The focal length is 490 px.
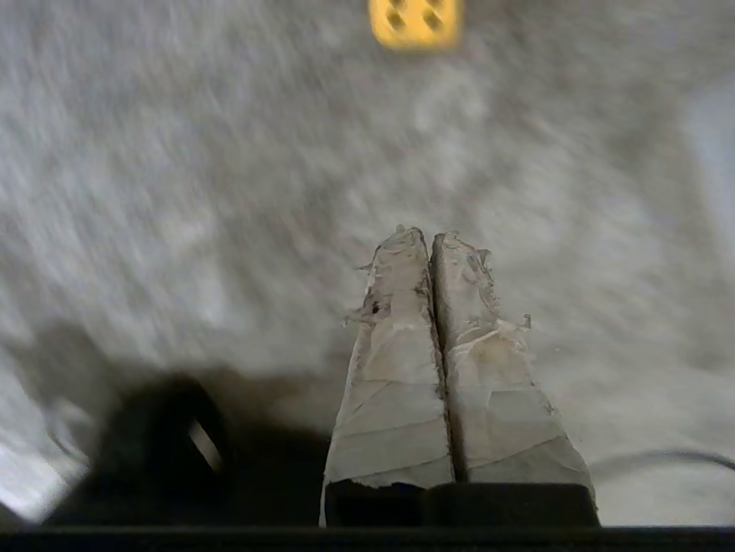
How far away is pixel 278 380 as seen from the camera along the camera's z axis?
0.53 meters

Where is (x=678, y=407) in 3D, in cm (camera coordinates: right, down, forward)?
(31.3, 13.2, 48.0)

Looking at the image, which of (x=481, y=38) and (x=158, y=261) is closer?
(x=481, y=38)

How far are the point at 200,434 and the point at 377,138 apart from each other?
358 mm

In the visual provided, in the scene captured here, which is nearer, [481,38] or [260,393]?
[481,38]

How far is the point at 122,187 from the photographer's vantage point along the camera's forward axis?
1.394ft

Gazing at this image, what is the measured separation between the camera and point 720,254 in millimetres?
389

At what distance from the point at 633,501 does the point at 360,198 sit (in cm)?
48.6

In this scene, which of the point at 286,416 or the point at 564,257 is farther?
the point at 286,416

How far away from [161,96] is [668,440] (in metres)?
0.58

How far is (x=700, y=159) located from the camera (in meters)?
0.35

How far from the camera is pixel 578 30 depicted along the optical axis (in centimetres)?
31.9

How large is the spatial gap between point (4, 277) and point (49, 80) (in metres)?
0.22

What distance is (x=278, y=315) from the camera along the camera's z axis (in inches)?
18.83

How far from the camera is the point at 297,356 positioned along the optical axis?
19.88 inches

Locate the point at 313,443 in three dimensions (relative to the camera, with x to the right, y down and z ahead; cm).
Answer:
(-6.3, 19.5, 57.4)

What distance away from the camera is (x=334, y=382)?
20.39 inches

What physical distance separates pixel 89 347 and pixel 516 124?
48.1 cm

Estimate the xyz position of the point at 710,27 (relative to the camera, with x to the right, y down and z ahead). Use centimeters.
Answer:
(22.2, -16.1, 30.8)

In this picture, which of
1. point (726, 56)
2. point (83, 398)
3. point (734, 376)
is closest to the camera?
point (726, 56)

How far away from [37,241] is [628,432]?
2.019 ft

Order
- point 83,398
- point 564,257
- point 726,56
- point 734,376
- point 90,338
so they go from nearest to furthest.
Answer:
point 726,56, point 564,257, point 734,376, point 90,338, point 83,398

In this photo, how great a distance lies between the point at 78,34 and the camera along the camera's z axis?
362 millimetres
